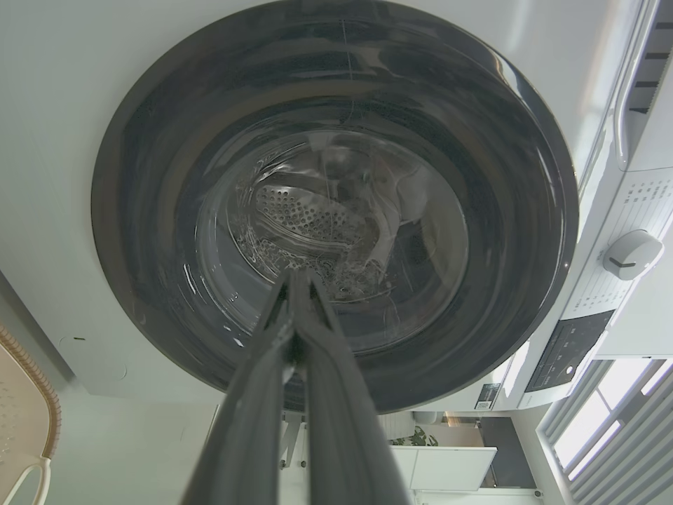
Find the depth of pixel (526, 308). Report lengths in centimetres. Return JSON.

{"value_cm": 34.4}

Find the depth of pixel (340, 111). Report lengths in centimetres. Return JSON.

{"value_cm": 27.9}

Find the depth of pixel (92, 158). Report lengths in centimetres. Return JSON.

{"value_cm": 29.0}

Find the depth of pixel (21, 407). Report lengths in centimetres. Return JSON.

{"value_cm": 34.3}

